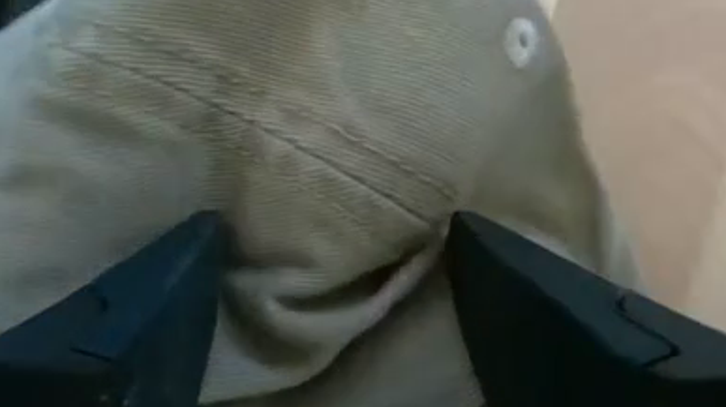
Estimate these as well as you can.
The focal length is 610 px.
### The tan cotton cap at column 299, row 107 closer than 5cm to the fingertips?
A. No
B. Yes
B

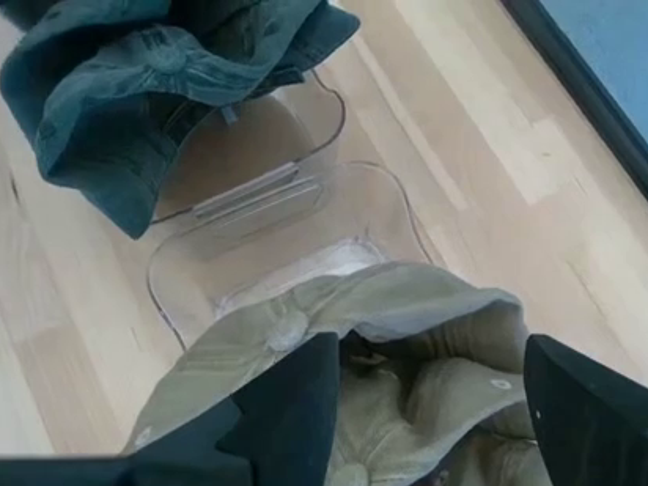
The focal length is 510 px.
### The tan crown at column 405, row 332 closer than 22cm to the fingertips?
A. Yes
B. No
A

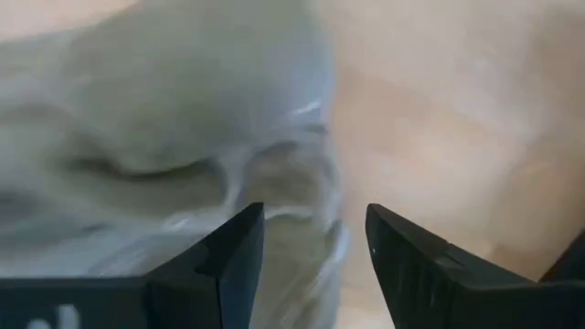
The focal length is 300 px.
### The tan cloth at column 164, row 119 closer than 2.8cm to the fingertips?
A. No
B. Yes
A

